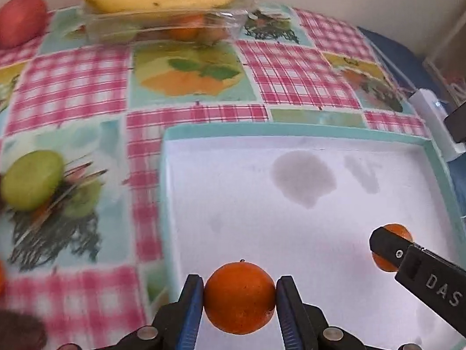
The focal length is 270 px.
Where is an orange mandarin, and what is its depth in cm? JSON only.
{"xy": [239, 297], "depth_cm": 10.5}
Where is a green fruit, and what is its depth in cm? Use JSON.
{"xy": [32, 179], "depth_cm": 13.1}
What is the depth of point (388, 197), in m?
0.220
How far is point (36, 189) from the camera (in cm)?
13.4
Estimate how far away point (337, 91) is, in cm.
25.2
